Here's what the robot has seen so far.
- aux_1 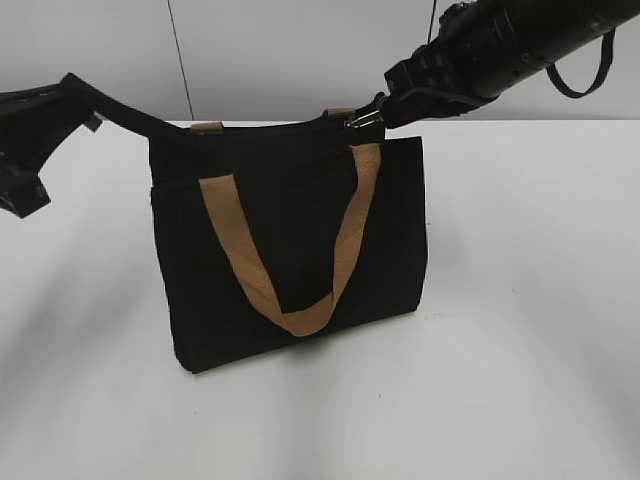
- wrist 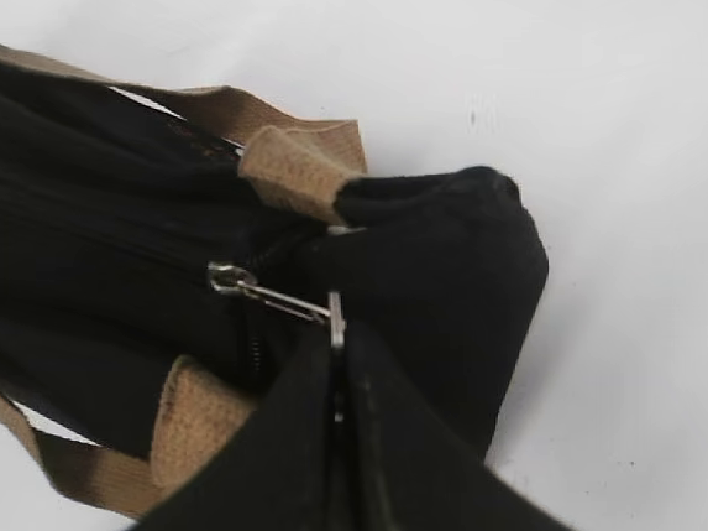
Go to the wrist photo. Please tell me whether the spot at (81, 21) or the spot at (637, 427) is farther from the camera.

The spot at (81, 21).

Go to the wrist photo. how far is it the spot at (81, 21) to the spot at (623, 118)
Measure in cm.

Around 34.5 centimetres.

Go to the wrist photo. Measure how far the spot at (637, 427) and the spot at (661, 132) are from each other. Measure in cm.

Around 14.3 centimetres.

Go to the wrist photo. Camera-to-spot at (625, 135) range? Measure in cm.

Around 30.5 centimetres.

